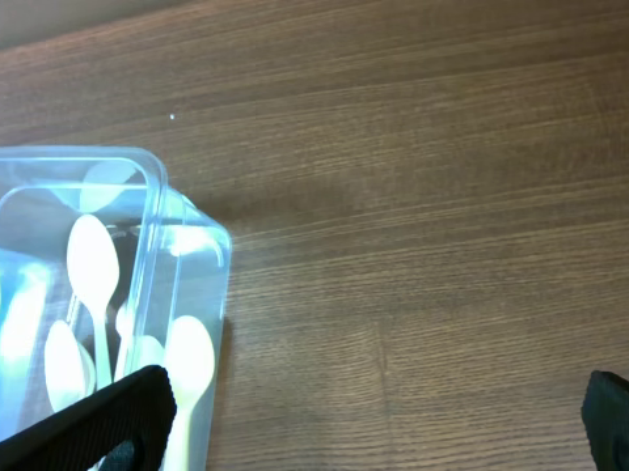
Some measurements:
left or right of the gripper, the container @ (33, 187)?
left
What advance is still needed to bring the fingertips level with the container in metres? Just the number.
0.158
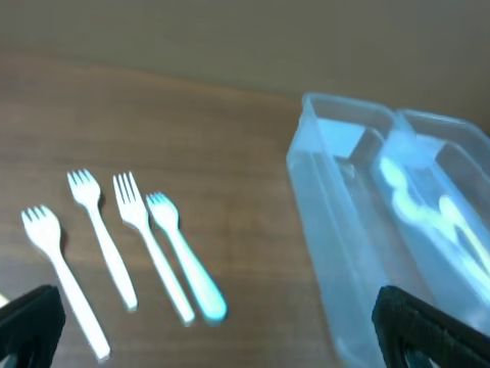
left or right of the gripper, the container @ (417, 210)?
right
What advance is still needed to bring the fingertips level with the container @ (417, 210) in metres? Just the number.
0.297
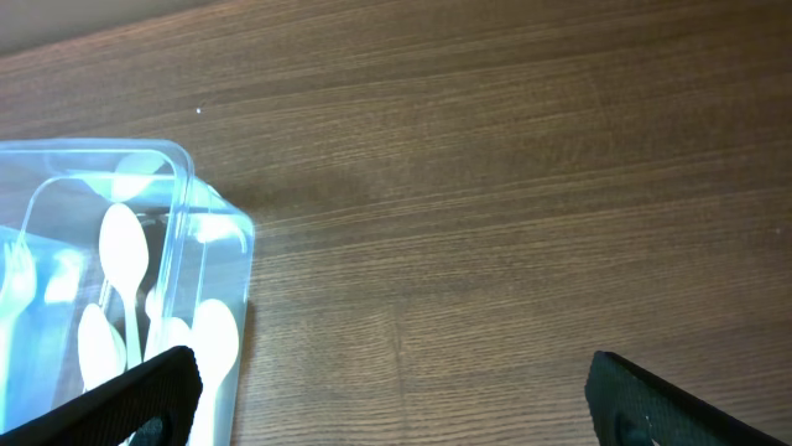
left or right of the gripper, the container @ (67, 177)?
left
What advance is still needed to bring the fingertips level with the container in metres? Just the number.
0.157
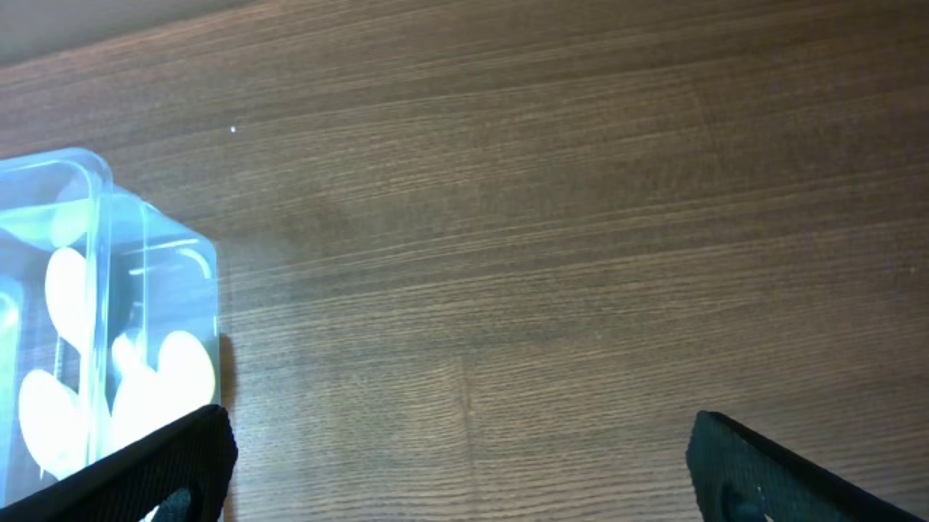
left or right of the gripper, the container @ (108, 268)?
left
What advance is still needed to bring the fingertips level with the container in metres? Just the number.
0.181
